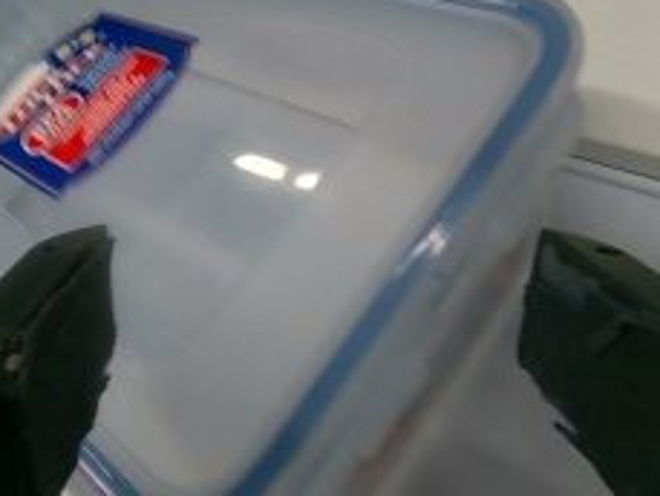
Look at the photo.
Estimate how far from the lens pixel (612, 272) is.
~8.9 cm

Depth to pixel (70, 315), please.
~7.6 cm

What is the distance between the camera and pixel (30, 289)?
~7.2 cm

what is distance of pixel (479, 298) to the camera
~16.9 cm

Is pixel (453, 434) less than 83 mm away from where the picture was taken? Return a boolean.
false

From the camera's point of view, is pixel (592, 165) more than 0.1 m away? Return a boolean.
true

